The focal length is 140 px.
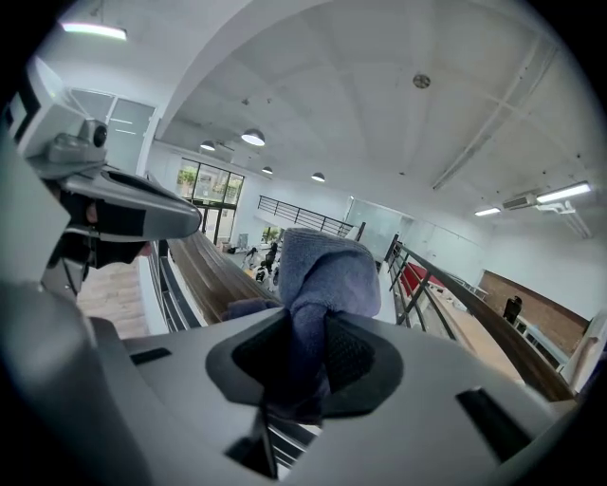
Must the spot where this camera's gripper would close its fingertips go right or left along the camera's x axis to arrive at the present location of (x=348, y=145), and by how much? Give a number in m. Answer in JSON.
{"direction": "right", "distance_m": 1.519}

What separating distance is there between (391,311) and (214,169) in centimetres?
860.7

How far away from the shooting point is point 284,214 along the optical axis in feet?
26.047

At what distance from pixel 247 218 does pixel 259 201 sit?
1349 mm

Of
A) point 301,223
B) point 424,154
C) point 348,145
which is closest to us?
point 424,154

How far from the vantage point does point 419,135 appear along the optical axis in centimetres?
238.8

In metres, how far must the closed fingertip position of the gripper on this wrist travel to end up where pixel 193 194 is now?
8.090

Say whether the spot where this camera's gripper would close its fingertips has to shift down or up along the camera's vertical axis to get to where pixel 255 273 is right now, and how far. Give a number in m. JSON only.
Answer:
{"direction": "down", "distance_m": 1.339}

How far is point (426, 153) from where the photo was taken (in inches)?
112.70

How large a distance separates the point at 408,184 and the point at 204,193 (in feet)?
30.056

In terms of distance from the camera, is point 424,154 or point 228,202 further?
point 228,202

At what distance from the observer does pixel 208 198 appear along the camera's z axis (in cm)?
647.5

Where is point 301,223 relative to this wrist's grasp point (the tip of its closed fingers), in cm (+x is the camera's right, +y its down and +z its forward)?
(-17.3, -87.1, 735.4)

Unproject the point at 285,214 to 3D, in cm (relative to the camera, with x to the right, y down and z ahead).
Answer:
(-109.3, -135.1, 790.5)

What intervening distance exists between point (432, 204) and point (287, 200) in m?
6.863

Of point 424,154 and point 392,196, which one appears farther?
point 392,196

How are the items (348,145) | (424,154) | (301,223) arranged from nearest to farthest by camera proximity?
(424,154) → (348,145) → (301,223)

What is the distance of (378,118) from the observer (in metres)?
2.546

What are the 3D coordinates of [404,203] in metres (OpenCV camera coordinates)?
(3.971, -1.413, 4.954)

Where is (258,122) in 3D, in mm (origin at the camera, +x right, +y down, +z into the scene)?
(-1582, -3989, 4010)

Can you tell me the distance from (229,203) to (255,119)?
5008 millimetres

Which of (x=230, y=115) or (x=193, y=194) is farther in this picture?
(x=193, y=194)

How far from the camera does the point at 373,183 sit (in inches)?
212.26

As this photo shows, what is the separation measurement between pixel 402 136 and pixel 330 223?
4.643m

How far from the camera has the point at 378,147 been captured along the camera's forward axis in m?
3.749

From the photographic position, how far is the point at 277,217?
8095mm

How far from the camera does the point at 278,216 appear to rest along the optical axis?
806.5 centimetres
